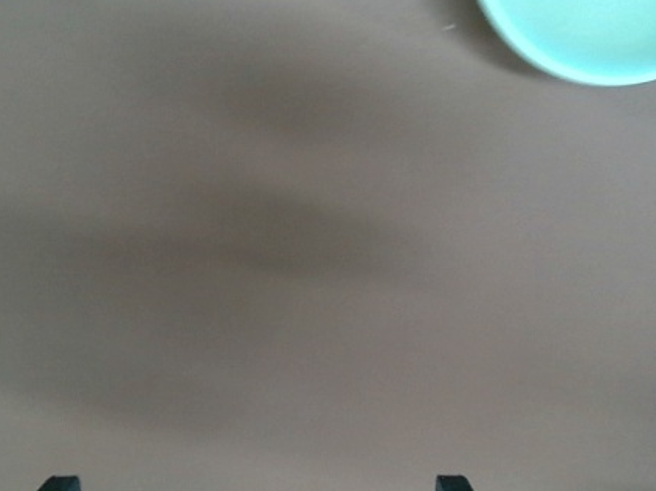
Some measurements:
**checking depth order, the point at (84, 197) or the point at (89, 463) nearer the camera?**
the point at (84, 197)

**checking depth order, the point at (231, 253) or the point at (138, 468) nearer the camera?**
the point at (231, 253)

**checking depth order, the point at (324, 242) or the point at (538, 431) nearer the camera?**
the point at (324, 242)

